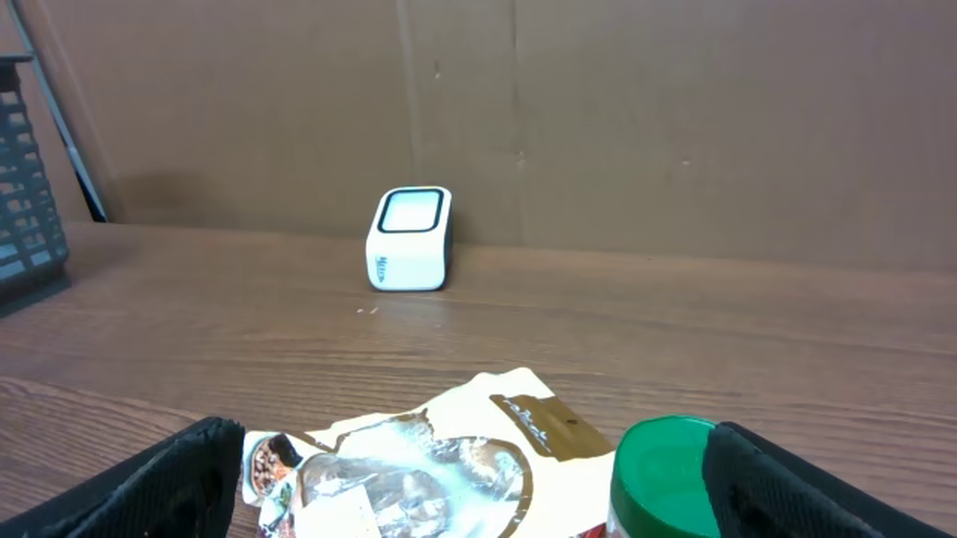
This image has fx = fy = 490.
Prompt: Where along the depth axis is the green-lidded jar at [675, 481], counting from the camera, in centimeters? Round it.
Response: 20 centimeters

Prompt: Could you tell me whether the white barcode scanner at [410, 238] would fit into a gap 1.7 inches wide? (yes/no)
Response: no

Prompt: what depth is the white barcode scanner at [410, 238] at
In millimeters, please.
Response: 546 millimeters

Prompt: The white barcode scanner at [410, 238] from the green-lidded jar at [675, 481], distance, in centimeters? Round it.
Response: 40 centimeters

